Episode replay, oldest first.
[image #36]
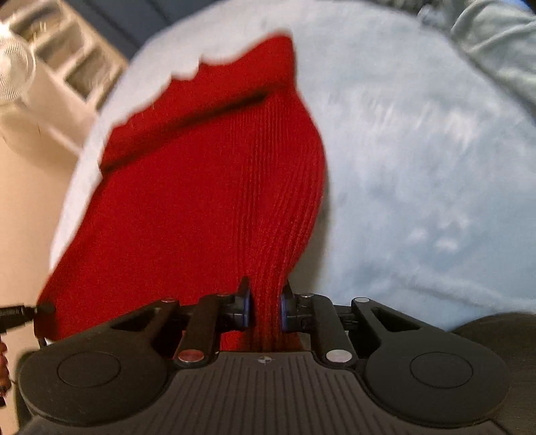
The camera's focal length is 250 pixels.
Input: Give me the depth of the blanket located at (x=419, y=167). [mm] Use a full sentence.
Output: The distance from the camera to the blanket located at (x=419, y=167) comes out to 229 millimetres.
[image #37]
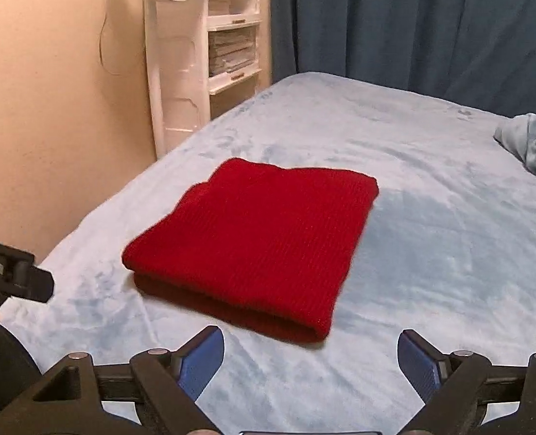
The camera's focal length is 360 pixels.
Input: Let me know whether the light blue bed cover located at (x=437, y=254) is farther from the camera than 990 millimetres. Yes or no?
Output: No.
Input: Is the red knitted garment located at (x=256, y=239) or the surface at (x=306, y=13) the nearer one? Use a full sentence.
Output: Out of the red knitted garment located at (x=256, y=239) and the surface at (x=306, y=13), closest to the camera is the red knitted garment located at (x=256, y=239).
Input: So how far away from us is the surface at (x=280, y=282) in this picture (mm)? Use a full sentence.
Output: From the viewpoint of this photo, the surface at (x=280, y=282) is 401 millimetres away.
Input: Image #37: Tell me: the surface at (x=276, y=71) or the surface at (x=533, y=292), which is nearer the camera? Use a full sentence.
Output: In the comparison between the surface at (x=276, y=71) and the surface at (x=533, y=292), the closer to the camera is the surface at (x=533, y=292).
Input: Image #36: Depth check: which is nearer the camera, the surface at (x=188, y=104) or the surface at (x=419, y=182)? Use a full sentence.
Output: Looking at the surface at (x=188, y=104) and the surface at (x=419, y=182), the camera sits closer to the surface at (x=419, y=182).
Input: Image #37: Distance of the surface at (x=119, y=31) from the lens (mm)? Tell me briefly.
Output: The surface at (x=119, y=31) sits 1043 millimetres from the camera.
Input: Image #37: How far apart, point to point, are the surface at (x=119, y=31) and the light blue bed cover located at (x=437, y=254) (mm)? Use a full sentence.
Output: The estimated distance from the light blue bed cover located at (x=437, y=254) to the surface at (x=119, y=31) is 1156 millimetres.
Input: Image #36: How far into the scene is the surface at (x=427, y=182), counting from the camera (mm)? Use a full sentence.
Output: The estimated depth of the surface at (x=427, y=182) from the camera is 220 millimetres.
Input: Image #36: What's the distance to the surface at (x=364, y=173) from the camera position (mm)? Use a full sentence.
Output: The range from the camera to the surface at (x=364, y=173) is 253 millimetres.
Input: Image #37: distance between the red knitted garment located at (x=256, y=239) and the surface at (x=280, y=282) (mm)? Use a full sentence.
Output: distance from the red knitted garment located at (x=256, y=239) to the surface at (x=280, y=282) is roughly 65 millimetres
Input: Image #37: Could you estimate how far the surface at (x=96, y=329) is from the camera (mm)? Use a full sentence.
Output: The estimated depth of the surface at (x=96, y=329) from the camera is 383 millimetres.
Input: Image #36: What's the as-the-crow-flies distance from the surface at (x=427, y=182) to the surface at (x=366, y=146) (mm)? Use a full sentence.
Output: A straight line from the surface at (x=427, y=182) to the surface at (x=366, y=146) would be 83 millimetres long.
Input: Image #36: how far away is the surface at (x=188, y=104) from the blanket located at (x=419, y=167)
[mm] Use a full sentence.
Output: distance from the blanket located at (x=419, y=167) to the surface at (x=188, y=104) is roughly 378 millimetres
